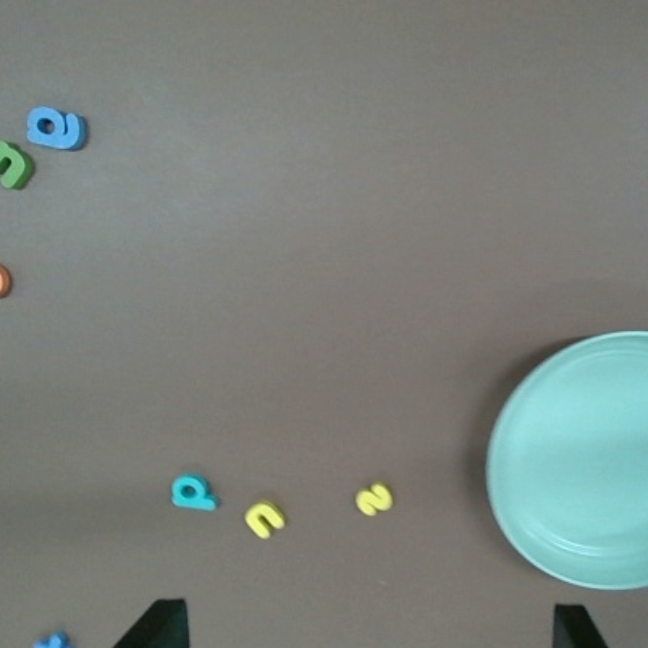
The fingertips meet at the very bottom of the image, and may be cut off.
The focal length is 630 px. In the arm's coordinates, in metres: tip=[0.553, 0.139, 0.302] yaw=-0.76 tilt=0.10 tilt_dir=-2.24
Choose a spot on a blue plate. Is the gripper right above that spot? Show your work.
Blue plate: pixel (624, 467)
Going straight down, the gripper lands at: (394, 384)
Gap right in the image: about 0.173 m
Gap up in the image: about -0.067 m
Image right, in the arm's axes = (cos(yaw), sin(yaw)) = (cos(-0.76), sin(-0.76)) = (0.725, -0.689)
Image up, in the arm's axes = (-sin(yaw), cos(yaw)) = (0.689, 0.725)
Move = gap right * image right + gap up * image up = 0.173 * (0.725, -0.689) + (-0.067) * (0.689, 0.725) = (0.079, -0.168) m
Target = tip + move = (0.553, 0.139) + (0.079, -0.168) = (0.632, -0.029) m
Length of the move = sqrt(0.079^2 + (-0.168)^2) = 0.186 m
Lined up (within 0.02 m)? 0.186 >= 0.02, so no
